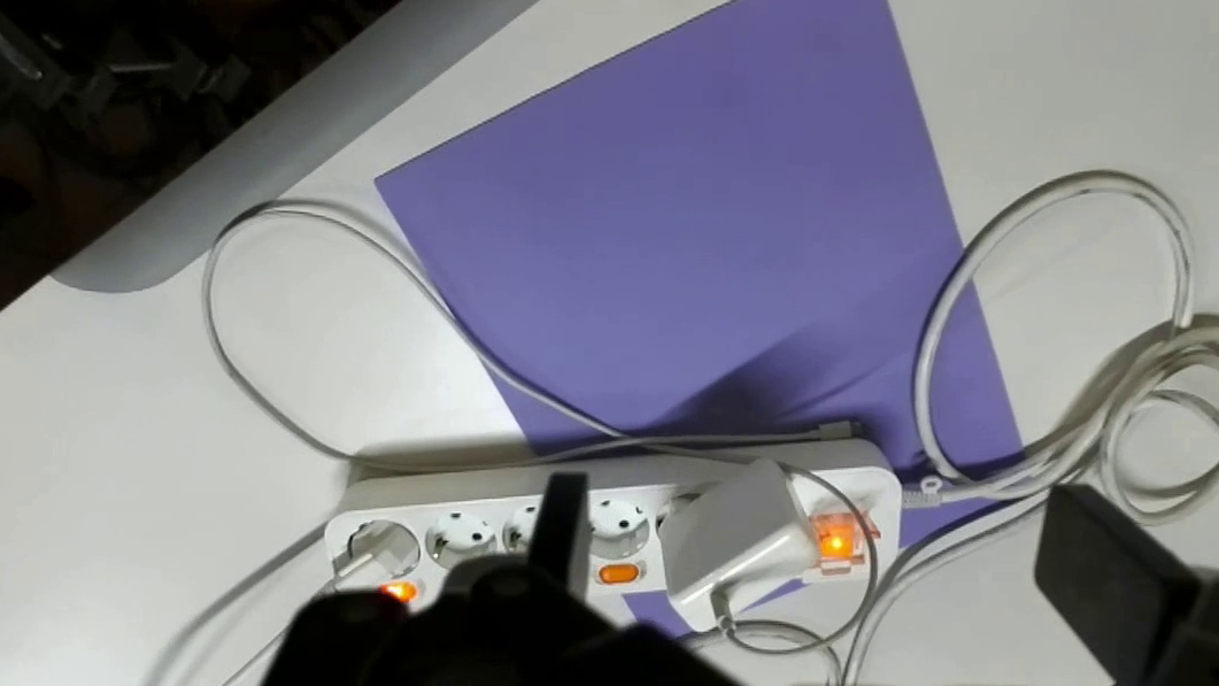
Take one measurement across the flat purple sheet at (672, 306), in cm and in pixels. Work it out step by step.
True size ≈ 24.3 cm
Opposite edges: (524, 378), (942, 177)
Size in the image = √((942 − 524)² + (378 − 177)²) = 464 px
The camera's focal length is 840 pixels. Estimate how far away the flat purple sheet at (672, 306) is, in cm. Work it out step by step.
Distance = focal length × true size ÷ size in the image = 840 × 24.3 ÷ 464 = 44.0 cm
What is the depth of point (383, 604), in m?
0.110
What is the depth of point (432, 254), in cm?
43.2
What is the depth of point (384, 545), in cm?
44.5
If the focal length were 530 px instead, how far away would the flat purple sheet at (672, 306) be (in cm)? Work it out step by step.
Distance = focal length × true size ÷ size in the image = 530 × 24.3 ÷ 464 = 27.8 cm
